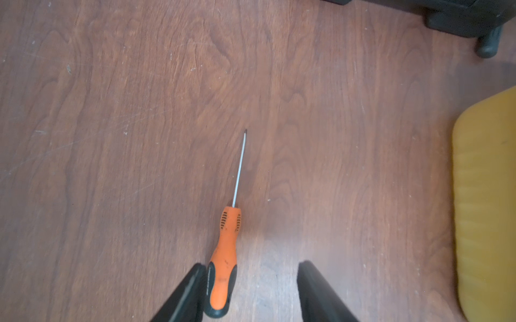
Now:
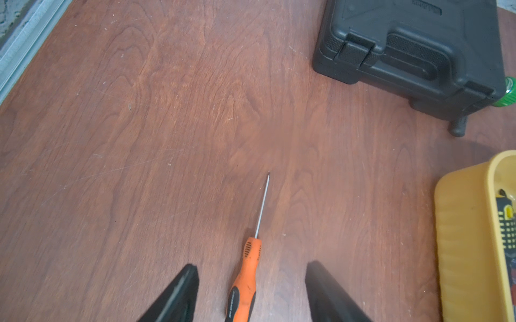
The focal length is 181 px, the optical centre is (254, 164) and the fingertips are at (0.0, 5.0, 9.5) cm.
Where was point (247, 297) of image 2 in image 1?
[225, 272]
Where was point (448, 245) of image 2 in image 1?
[468, 192]
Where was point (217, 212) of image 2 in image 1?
[187, 182]
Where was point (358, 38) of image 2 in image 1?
out of view
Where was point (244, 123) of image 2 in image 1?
[211, 73]
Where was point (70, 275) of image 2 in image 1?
[34, 265]
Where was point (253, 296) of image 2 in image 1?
[232, 270]
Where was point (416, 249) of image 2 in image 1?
[428, 200]
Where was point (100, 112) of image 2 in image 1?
[35, 80]
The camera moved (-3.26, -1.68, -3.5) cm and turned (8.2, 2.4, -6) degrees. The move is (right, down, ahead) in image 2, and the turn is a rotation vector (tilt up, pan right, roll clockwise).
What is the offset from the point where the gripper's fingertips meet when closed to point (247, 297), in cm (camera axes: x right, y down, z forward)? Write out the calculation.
Match in image 1: (225, 272)
Lens distortion: small
Without the rotation = (225, 272) rotated by (-8.2, -2.4, 6) degrees = (200, 307)
Shift in x = 200 - 247 = -47 px
Pixels from centre = 200 - 254 = -54 px
Depth = (focal length * move right - pixels from centre * move ahead) / shift = (181 * (-3.26) - (-54) * (-3.5)) / (-47) = (-590.06 - 189) / (-47) = -779.06 / (-47) = 16.6 cm
Right of the camera ≈ -0.6 cm
Down from the camera ≈ 11.4 cm
From the fingertips = (right, down, depth) - fingertips = (-0.6, 11.4, 16.6) - (0.0, 5.0, 9.5) = (-0.6, 6.4, 7.1) cm
Between the fingers? no
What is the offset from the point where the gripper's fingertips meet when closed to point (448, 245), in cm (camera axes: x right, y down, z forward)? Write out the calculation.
Match in image 1: (468, 192)
Lens distortion: small
Without the rotation = (468, 192) rotated by (-8.2, -2.4, 6) degrees = (454, 239)
Shift in x = 454 - 448 = 6 px, too small to triangulate
Depth by eye ≈ 20.7 cm
Right of the camera ≈ 22.4 cm
Down from the camera ≈ 8.6 cm
From the fingertips = (right, down, depth) - fingertips = (22.4, 8.6, 20.7) - (0.0, 5.0, 9.5) = (22.4, 3.6, 11.2) cm
Between the fingers? no
